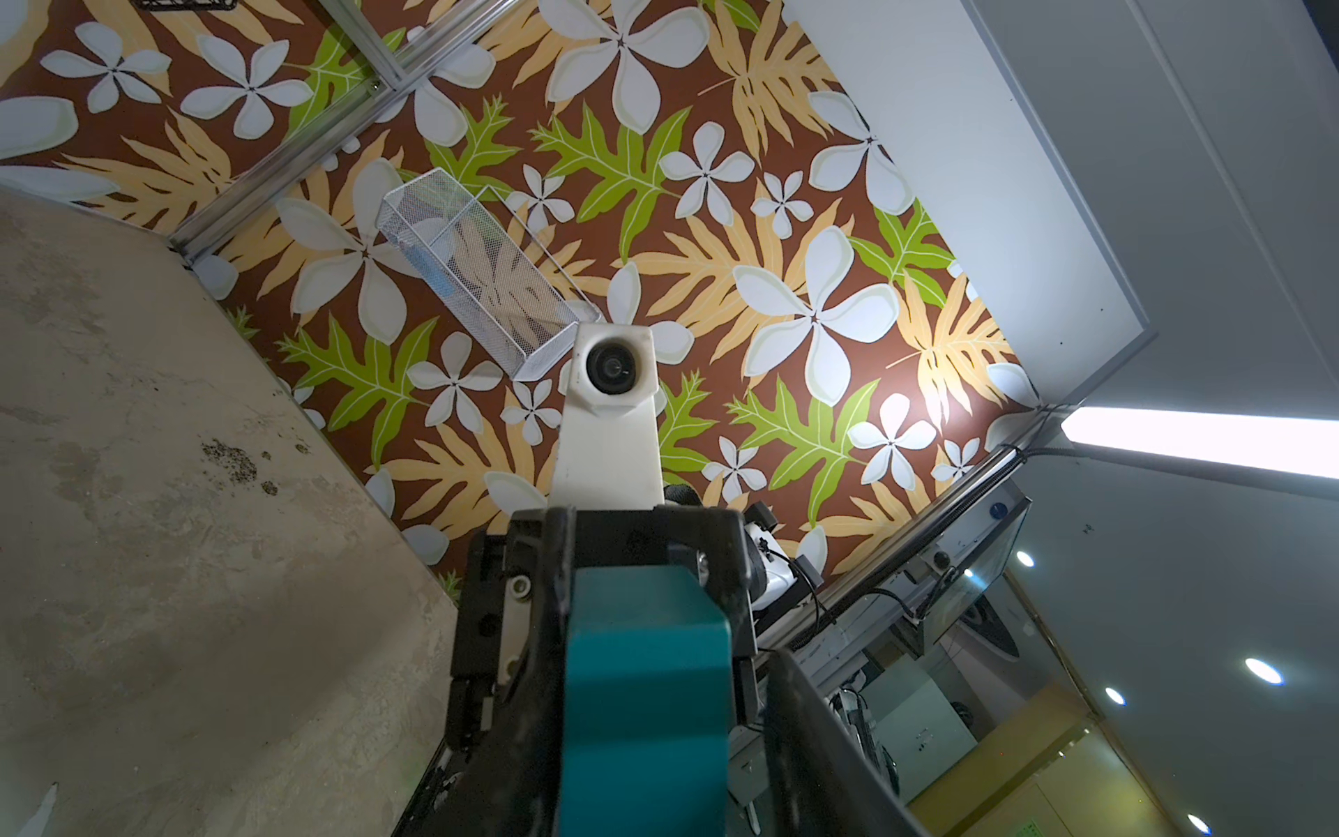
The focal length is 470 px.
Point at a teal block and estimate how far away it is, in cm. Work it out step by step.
Position in the image: (648, 710)
Edges: (564, 698), (731, 707)
Span in pixels = sqrt((731 - 564)^2 + (707 - 698)^2) = 167 px
Actual span: about 3.0 cm
Depth = focal length * actual span / span in pixels = 470 * 3.0 / 167 = 8.4 cm
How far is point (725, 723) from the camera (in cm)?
8.5
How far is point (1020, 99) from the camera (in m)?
0.76
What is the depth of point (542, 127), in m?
0.73
